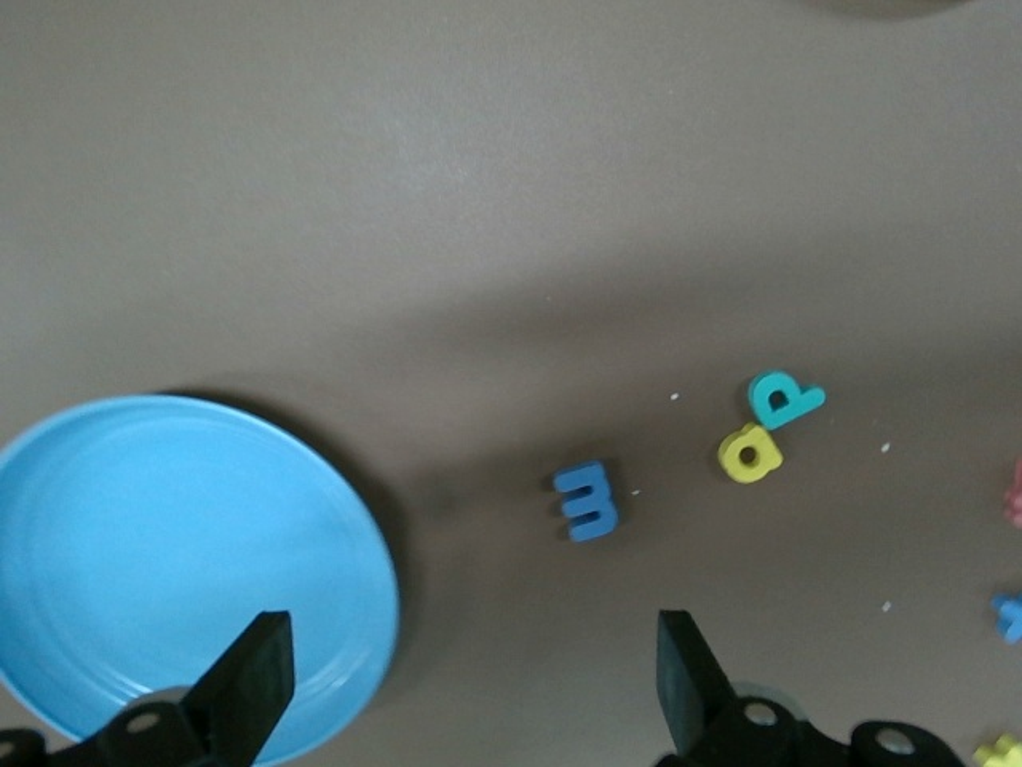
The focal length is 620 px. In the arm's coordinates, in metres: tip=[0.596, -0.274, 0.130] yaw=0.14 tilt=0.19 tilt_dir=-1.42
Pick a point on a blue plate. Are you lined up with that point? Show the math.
Blue plate: pixel (165, 518)
Where the gripper would land: (492, 444)
Error right in the image ≈ -0.157 m
Error up in the image ≈ -0.030 m
Image right, in the arm's axes = (cos(yaw), sin(yaw)) = (cos(0.14), sin(0.14)) = (0.990, 0.140)
Image up, in the arm's axes = (-sin(yaw), cos(yaw)) = (-0.140, 0.990)
Move = error right · image right + error up · image up = -0.157 · (0.990, 0.140) + (-0.030) · (-0.140, 0.990) = (-0.151, -0.052) m
Target = tip + move = (0.596, -0.274) + (-0.151, -0.052) = (0.445, -0.326) m
Distance to move = √((-0.151)² + (-0.052)²) = 0.160 m
Lined up (within 0.02 m)? 0.160 ≥ 0.02, so no
